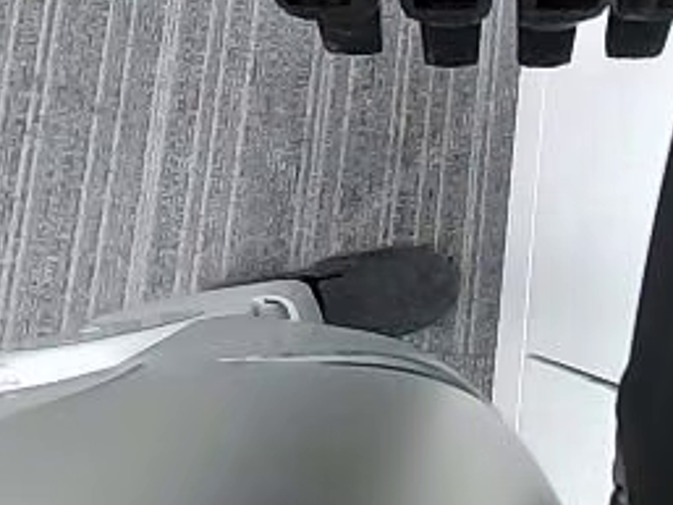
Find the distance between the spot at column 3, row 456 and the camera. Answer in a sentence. It's roughly 80mm from the lens.
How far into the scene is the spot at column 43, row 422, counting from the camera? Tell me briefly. Around 85mm.
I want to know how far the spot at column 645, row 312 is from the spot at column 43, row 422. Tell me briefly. 59mm or so.
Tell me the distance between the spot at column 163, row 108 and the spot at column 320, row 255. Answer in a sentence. They're about 160mm apart.
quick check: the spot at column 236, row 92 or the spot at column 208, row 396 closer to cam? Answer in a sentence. The nearer one is the spot at column 208, row 396.
